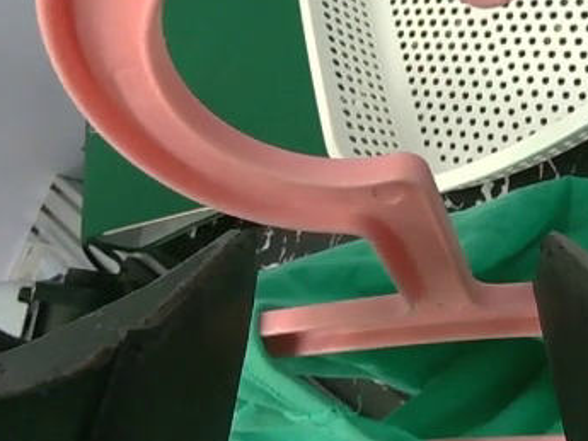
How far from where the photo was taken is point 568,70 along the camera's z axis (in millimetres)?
453

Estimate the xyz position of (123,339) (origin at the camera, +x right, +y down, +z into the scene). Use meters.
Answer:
(-0.022, 0.015, 0.093)

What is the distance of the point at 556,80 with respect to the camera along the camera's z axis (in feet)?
1.502

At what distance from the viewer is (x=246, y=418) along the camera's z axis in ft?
0.603

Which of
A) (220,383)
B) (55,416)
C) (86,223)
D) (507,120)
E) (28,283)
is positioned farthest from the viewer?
(86,223)

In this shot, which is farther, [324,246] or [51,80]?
[51,80]

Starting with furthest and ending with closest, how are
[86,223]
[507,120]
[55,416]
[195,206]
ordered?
[86,223]
[195,206]
[507,120]
[55,416]

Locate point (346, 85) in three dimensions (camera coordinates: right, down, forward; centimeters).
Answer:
(4.1, -10.5, 51.7)

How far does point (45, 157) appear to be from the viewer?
0.870 metres

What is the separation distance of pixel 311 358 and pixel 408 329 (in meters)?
0.028

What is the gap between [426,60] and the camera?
0.539 metres

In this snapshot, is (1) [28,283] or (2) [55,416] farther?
(1) [28,283]

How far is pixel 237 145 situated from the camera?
12.5cm

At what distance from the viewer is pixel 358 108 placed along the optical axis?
0.515m

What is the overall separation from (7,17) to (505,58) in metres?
0.560

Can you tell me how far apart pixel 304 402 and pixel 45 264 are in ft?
2.458

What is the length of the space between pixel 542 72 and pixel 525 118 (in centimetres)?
3.7

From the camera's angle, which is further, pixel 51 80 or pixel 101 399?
pixel 51 80

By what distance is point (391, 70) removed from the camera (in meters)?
0.558

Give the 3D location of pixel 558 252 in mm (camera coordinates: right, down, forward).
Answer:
(50, 6, 122)

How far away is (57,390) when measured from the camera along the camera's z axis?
2.94 inches

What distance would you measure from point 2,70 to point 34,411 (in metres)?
0.805
